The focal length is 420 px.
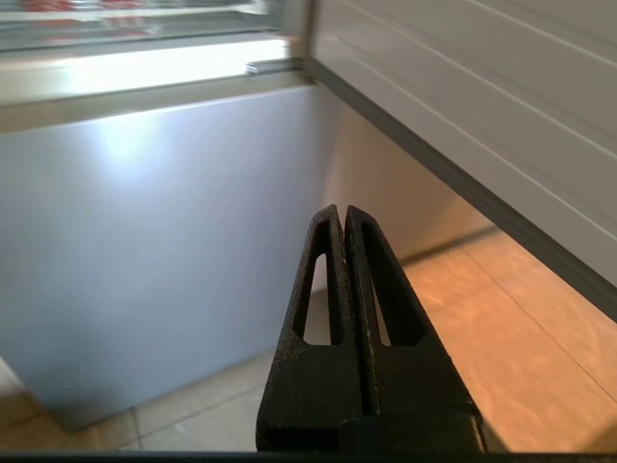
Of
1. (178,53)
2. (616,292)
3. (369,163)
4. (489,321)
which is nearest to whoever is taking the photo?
(616,292)

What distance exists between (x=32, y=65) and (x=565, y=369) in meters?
1.45

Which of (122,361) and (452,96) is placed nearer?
(452,96)

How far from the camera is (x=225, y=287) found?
0.88m

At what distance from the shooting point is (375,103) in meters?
0.50

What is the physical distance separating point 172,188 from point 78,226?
0.14m

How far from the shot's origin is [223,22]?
2.016 ft

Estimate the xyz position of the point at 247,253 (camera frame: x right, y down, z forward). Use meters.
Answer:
(-0.126, 0.045, 0.846)

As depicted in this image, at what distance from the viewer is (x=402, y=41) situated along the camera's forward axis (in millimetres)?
429

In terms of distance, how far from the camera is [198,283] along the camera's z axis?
2.718 feet

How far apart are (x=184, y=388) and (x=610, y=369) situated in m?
1.24

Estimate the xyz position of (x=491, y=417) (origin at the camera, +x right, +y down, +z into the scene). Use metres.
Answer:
(0.488, 0.495, 1.098)

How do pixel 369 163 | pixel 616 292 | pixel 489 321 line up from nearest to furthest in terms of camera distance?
pixel 616 292 → pixel 369 163 → pixel 489 321

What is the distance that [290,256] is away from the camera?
926 mm

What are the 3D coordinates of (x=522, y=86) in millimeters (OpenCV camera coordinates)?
(180, -122, 349)

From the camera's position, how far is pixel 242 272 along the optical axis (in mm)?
882

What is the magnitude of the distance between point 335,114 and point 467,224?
36.54 inches

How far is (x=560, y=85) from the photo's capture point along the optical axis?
0.32m

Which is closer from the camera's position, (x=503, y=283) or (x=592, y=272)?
(x=592, y=272)

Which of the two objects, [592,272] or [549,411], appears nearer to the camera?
[592,272]

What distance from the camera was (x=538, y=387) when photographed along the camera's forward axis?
1.18 m

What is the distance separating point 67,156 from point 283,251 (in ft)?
1.56

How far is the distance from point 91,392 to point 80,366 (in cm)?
12.0
